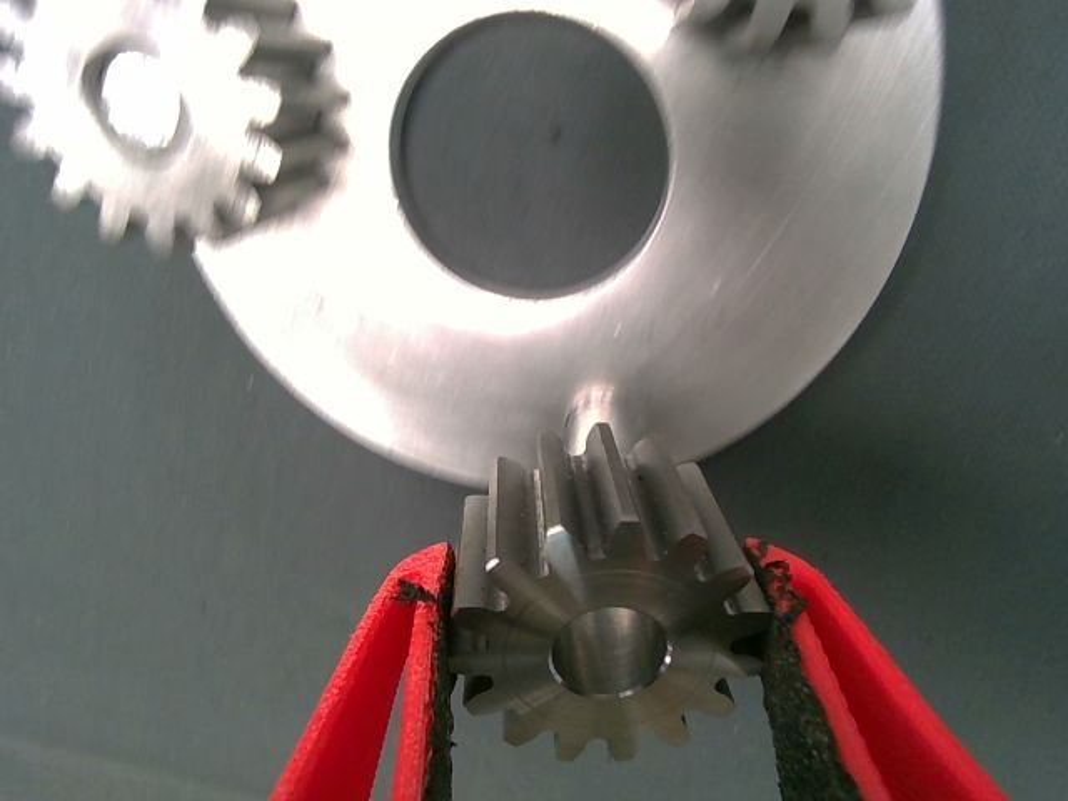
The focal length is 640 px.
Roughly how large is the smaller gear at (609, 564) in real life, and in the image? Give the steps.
Physical span ≈ 4.5 cm
Edges: (609, 429), (609, 753)
Span in pixels = 753 − 429 = 324 px
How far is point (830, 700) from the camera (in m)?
0.067
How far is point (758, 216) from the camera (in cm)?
12.2
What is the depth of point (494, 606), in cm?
7.9
